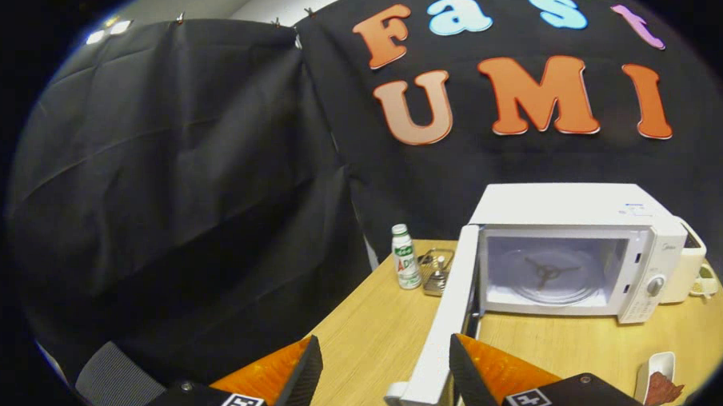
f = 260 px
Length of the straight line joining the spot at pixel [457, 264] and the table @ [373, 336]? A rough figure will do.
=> 33 cm
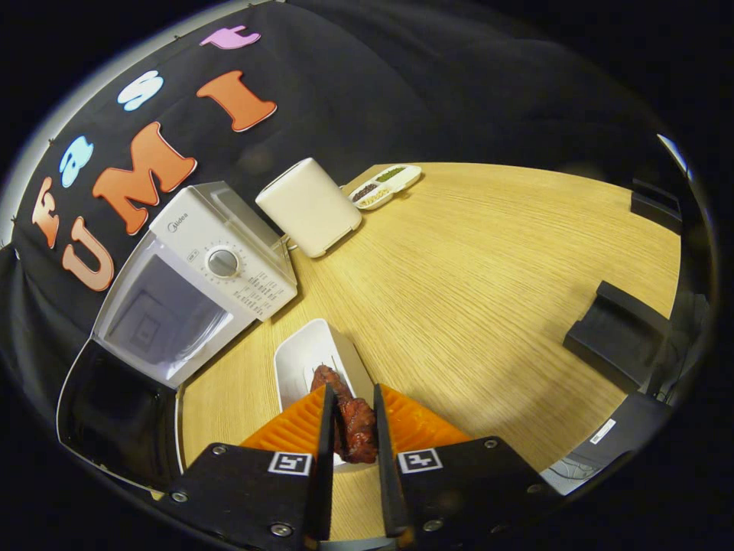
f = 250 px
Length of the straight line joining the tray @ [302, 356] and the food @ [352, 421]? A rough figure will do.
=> 14 cm
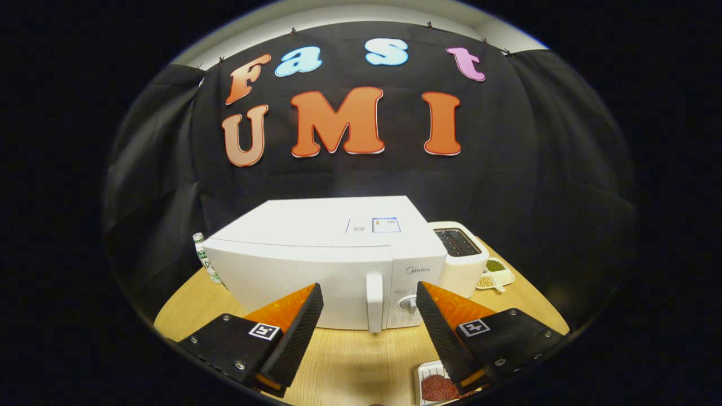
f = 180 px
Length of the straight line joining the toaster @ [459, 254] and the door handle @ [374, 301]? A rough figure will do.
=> 21 cm
